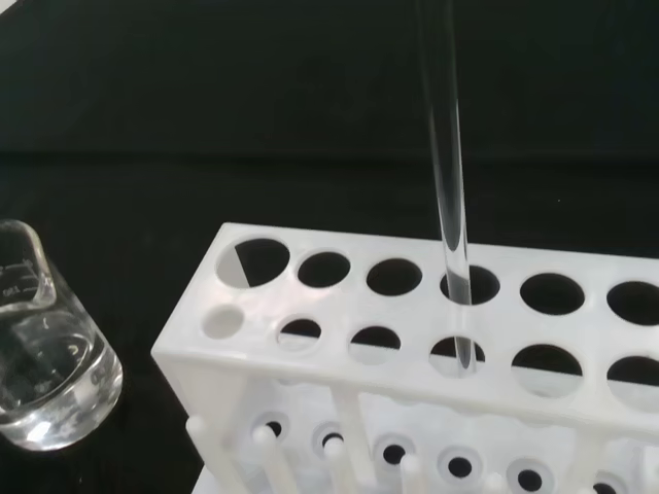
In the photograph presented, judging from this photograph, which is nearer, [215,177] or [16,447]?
[16,447]

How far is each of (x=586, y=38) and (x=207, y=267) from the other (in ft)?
1.29

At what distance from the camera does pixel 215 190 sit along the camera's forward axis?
438mm

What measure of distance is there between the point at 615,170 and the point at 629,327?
21.2 centimetres

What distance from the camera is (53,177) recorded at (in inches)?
18.89

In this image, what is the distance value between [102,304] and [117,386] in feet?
0.23

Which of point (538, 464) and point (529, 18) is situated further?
point (529, 18)

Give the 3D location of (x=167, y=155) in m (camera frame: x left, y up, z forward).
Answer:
(0.125, 0.070, 0.478)

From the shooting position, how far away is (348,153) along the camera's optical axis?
0.45 m

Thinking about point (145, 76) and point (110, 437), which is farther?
point (145, 76)

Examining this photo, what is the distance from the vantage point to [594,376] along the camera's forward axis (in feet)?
0.65

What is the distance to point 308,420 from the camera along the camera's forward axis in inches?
11.71

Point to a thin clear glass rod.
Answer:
(448,195)

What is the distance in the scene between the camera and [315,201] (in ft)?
1.36

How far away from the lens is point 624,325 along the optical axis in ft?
0.69

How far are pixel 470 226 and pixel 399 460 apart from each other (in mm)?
154

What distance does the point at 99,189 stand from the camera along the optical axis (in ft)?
1.51

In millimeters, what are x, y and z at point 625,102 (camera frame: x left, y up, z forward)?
(-202, 101, 438)
